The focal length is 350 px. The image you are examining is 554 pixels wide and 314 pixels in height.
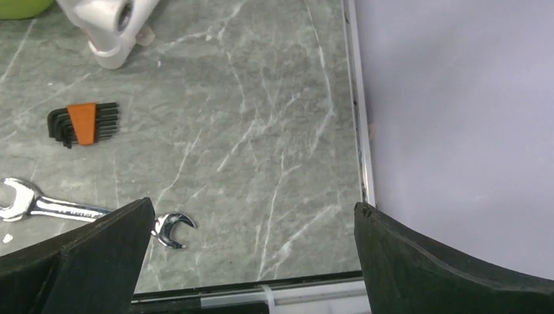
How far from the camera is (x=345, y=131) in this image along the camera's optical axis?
48.4cm

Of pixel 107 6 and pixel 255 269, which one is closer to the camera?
pixel 107 6

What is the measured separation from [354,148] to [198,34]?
0.855 feet

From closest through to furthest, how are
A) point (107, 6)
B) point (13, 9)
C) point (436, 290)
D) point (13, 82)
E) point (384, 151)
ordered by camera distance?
point (436, 290) < point (107, 6) < point (13, 9) < point (13, 82) < point (384, 151)

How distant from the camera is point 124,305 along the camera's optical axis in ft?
0.385

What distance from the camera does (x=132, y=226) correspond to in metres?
0.123

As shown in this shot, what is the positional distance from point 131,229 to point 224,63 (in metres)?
0.368

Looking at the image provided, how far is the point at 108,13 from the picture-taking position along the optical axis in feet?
0.899

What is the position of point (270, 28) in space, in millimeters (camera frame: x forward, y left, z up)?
(481, 10, 178)

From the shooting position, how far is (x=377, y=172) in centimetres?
52.2

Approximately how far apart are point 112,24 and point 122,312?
24.4 cm

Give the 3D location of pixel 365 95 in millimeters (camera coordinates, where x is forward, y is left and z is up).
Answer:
(542, -137, 96)

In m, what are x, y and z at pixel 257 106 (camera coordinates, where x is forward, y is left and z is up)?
(0.459, 0.026, 0.067)

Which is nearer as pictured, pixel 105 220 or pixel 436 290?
pixel 436 290

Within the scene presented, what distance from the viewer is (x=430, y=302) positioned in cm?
7.9

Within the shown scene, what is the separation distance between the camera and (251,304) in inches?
16.11

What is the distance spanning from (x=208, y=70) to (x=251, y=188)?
16.4 cm

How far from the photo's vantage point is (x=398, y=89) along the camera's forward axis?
18.47 inches

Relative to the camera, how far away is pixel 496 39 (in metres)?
0.320

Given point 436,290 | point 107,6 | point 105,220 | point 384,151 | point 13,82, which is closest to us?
point 436,290

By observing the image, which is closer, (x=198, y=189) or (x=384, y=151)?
(x=198, y=189)

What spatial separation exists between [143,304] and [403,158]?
0.369 meters

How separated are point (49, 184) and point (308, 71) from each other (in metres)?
0.354
